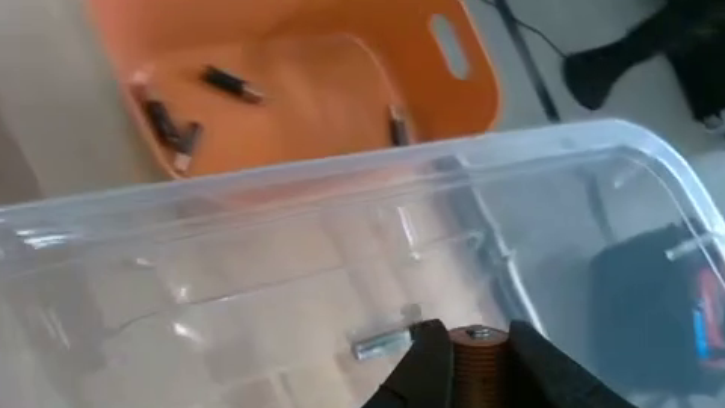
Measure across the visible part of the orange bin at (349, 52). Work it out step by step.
True size: about 31.5 cm
Edges: (121, 83), (496, 83)
Size in the image = 496 - 121 = 375 px
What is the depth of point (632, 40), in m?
1.924
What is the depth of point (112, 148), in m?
0.379
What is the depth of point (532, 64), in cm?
201.8
